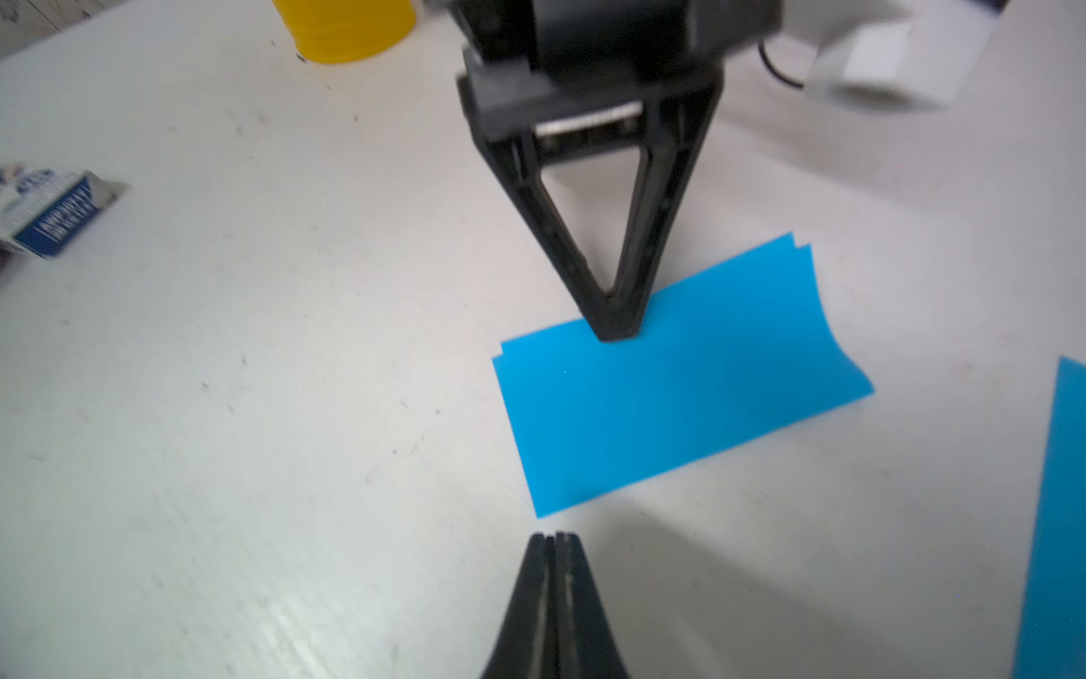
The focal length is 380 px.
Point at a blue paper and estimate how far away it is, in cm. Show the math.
Location: (733, 364)
Edges: (514, 434), (823, 317)
Size in pixels = sqrt((823 - 514)**2 + (434 - 317)**2) = 330 px
Actual size ~ 12.3 cm
Depth = focal length * actual size / size in pixels = 380 * 12.3 / 330 = 14.2 cm
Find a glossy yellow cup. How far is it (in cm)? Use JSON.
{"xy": [341, 31], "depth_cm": 25.4}
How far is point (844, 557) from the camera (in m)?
0.110
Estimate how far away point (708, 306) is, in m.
0.151
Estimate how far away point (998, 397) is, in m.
0.127
